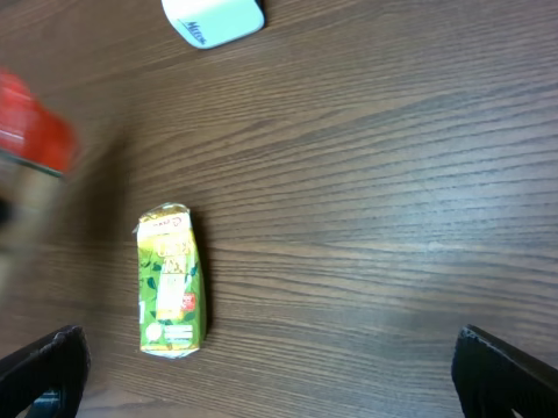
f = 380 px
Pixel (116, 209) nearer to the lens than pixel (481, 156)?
no
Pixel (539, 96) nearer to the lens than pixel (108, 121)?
yes
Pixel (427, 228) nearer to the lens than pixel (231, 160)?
yes
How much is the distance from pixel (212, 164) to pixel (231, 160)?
2.3 cm
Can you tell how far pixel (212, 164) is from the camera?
38.9 cm
